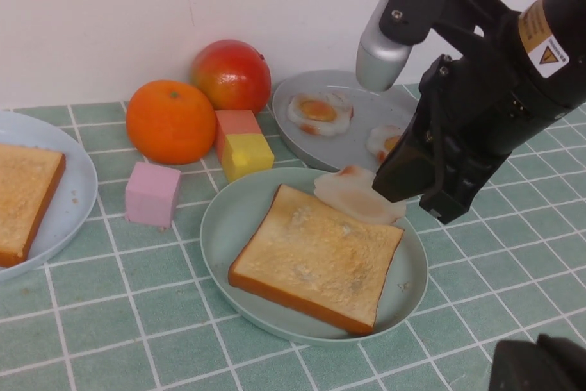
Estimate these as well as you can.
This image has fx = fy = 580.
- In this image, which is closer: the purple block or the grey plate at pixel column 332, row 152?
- The purple block is in front.
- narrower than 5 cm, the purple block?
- yes
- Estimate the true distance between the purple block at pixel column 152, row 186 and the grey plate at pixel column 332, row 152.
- Estimated: 21.5 cm.
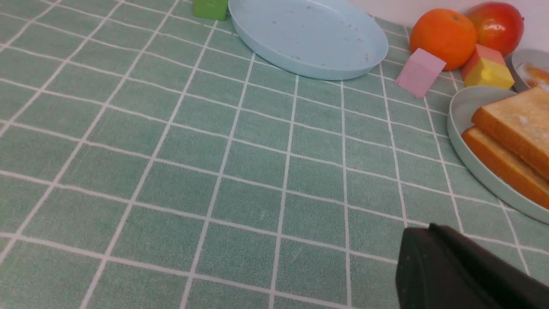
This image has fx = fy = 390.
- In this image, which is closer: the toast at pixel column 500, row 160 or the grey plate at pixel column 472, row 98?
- The toast is in front.
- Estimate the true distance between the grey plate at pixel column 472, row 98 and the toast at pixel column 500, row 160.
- Estimated: 10.2 cm.
